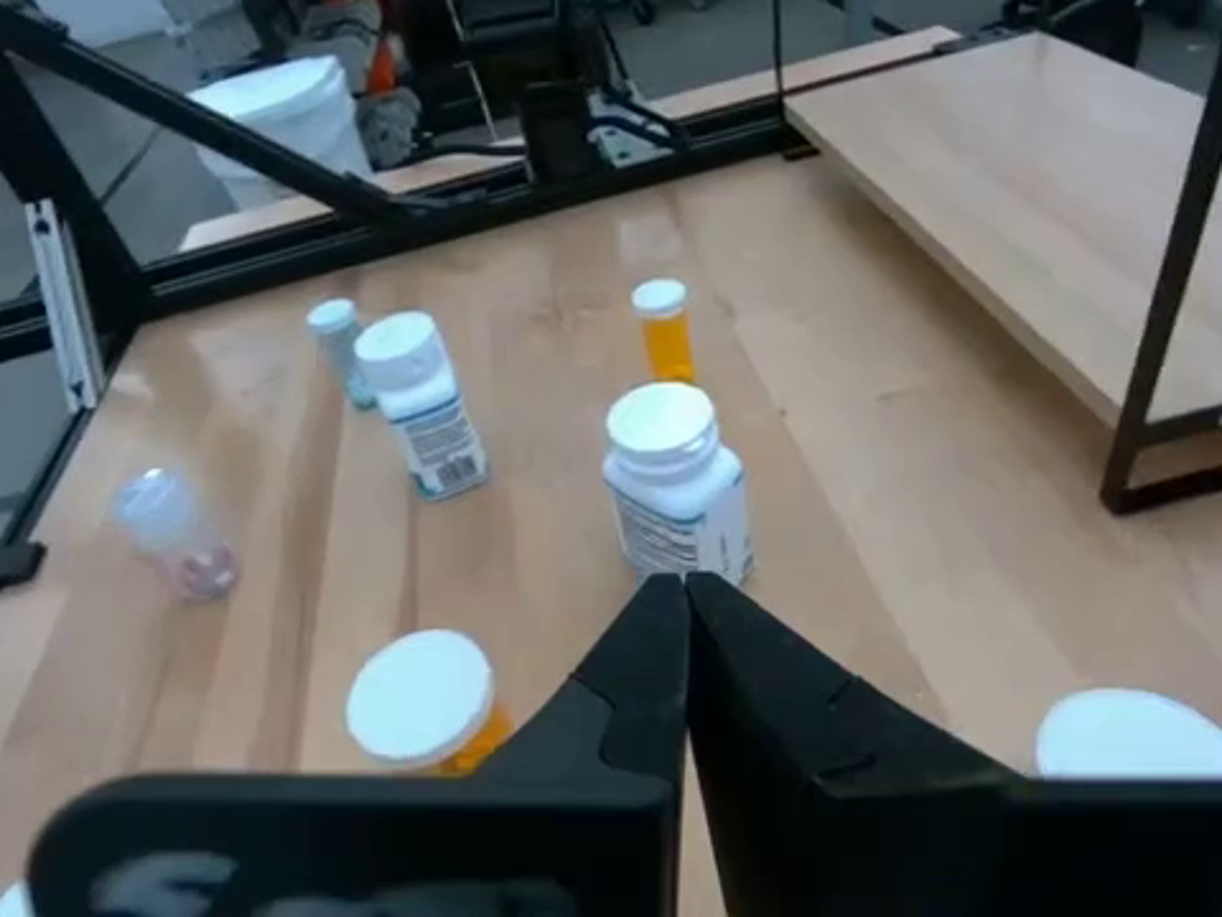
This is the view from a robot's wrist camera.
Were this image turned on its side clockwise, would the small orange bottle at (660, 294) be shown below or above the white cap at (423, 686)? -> below
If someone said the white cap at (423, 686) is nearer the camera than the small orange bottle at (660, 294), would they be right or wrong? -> right
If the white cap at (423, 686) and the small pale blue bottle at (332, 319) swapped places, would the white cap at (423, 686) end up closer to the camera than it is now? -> no
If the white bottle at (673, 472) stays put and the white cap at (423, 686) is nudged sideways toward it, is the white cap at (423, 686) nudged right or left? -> right
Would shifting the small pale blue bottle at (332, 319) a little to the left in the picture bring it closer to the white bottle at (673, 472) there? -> no
